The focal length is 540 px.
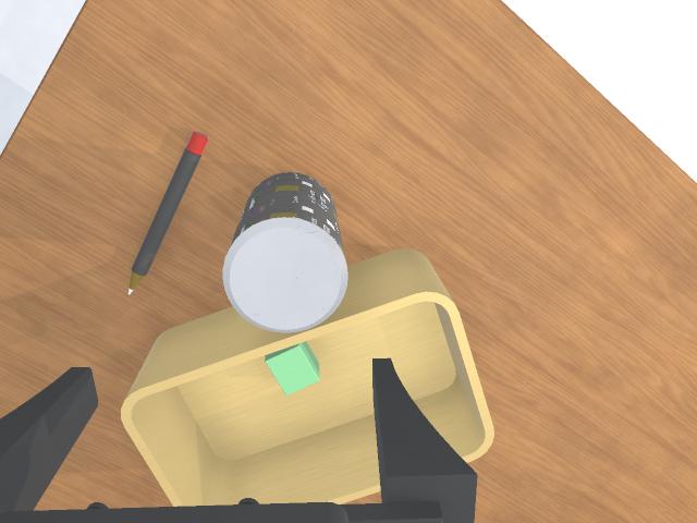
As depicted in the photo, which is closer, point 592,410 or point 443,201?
point 443,201

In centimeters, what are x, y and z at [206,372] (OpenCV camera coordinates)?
(-9.0, 7.0, 34.5)

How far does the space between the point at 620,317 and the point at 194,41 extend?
0.388 metres

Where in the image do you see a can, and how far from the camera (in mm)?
[286, 256], 279 mm

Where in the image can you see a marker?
[168,207]

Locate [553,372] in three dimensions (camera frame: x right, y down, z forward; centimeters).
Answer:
(17.5, 9.4, 46.4)

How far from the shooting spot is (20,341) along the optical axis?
0.417 m

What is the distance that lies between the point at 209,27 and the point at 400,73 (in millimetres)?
128

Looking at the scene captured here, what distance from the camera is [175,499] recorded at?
0.379 m

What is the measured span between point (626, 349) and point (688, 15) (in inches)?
37.77

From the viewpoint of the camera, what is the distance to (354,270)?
402mm

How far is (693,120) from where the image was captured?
3.834ft

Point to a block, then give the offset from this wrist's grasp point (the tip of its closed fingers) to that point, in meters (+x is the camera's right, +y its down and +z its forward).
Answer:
[294,367], offset (-0.001, 0.038, 0.221)

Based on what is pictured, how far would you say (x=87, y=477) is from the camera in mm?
466

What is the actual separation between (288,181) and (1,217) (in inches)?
8.18

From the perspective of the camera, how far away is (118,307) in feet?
1.354

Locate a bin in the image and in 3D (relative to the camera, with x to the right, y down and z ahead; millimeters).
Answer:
(319,423), at (-24, 137, 461)

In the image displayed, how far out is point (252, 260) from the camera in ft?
0.913

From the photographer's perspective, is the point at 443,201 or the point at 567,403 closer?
the point at 443,201

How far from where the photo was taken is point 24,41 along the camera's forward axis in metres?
1.018

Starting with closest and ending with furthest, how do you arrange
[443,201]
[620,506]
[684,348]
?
[443,201], [684,348], [620,506]
